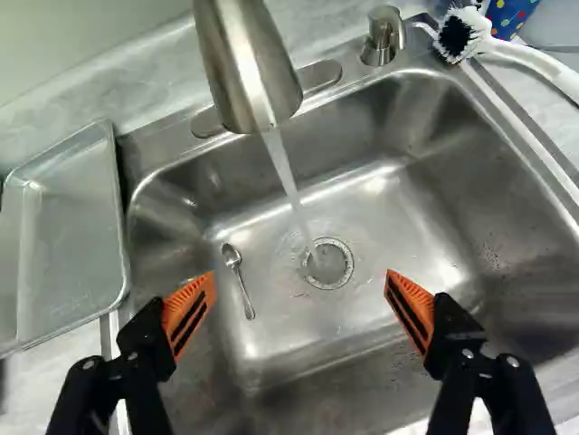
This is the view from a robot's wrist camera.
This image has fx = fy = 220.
Is it more than 60 millimetres from the camera to the tap near (249, 73)? Reply YES or NO.
Answer:
YES
Is it more than 200 millimetres from the camera to the tray near (73, 227)? Reply YES or NO.
Answer:
YES
Is it more than 300 millimetres from the camera to the drain near (327, 263)? Reply YES or NO.
Answer:
YES
Is it more than 150 millimetres from the camera to the white-handled brush near (463, 34)? Reply YES or NO.
Answer:
YES
